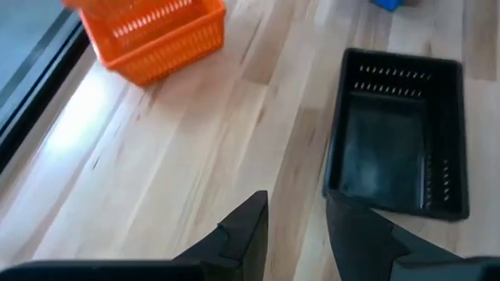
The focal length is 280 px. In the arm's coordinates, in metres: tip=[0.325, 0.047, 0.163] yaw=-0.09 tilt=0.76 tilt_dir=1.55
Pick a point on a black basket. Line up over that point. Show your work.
Black basket: pixel (397, 166)
Spot straight below the gripper: (299, 248)
Gap right in the image ~ 0.107 m
Gap up in the image ~ 0.082 m
Image right, in the arm's axes = (cos(yaw), sin(yaw)) = (cos(-0.09), sin(-0.09)) = (0.996, -0.090)
Image up, in the arm's axes = (-sin(yaw), cos(yaw)) = (0.090, 0.996)
Move = gap right * image right + gap up * image up = 0.107 * (0.996, -0.090) + 0.082 * (0.090, 0.996) = (0.114, 0.072) m
New position = tip + move = (0.325, 0.047) + (0.114, 0.072) = (0.439, 0.119) m
Distance to move = sqrt(0.114**2 + 0.072**2) = 0.135 m
Lined up before the move (within 0.02 m)? 0.135 >= 0.02, so no
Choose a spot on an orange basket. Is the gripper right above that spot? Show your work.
Orange basket: pixel (164, 41)
Spot straight below the gripper: (299, 248)
Gap right in the image ~ -0.144 m
Gap up in the image ~ 0.218 m
Image right, in the arm's axes = (cos(yaw), sin(yaw)) = (cos(-0.09), sin(-0.09)) = (0.996, -0.090)
Image up, in the arm's axes = (-sin(yaw), cos(yaw)) = (0.090, 0.996)
Move = gap right * image right + gap up * image up = -0.144 * (0.996, -0.090) + 0.218 * (0.090, 0.996) = (-0.124, 0.230) m
New position = tip + move = (0.325, 0.047) + (-0.124, 0.230) = (0.201, 0.277) m
Distance to move = sqrt((-0.124)**2 + 0.230**2) = 0.261 m
Lined up (within 0.02 m)? 0.261 >= 0.02, so no
